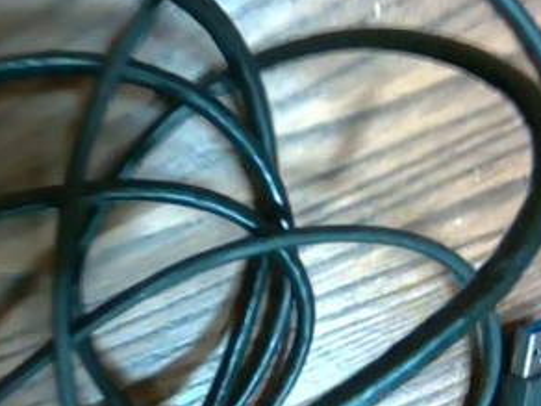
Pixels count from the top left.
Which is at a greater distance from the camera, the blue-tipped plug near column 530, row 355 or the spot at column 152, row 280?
the blue-tipped plug near column 530, row 355
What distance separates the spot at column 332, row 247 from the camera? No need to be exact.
0.16m
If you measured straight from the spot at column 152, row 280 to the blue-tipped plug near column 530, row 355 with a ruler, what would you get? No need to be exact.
0.10m
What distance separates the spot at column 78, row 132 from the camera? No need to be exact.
0.13m
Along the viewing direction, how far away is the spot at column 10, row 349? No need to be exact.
0.14m
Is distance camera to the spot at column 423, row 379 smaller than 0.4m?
yes
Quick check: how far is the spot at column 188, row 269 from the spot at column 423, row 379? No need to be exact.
0.08m
